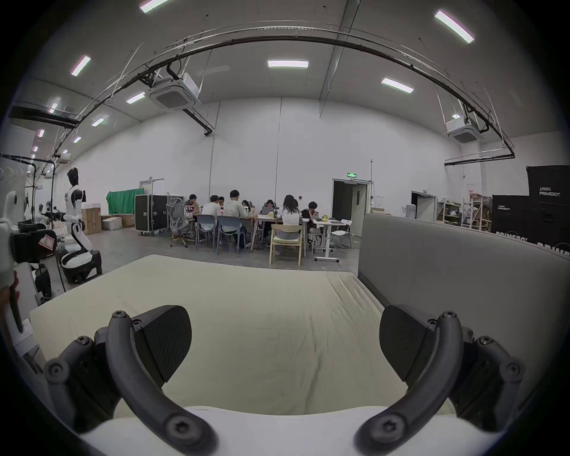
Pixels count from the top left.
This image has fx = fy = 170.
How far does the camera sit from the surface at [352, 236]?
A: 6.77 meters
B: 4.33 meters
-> A
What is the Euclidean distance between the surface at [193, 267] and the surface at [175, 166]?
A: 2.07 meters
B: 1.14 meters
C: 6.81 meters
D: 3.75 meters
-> C
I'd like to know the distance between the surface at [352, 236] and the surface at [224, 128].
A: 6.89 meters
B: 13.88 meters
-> A
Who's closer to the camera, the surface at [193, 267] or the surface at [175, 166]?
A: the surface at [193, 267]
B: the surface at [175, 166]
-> A
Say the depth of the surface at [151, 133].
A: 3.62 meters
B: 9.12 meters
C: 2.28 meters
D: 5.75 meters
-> D
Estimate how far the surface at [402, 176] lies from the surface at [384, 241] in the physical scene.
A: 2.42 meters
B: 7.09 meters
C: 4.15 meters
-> B
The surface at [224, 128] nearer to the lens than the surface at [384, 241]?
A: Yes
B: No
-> B
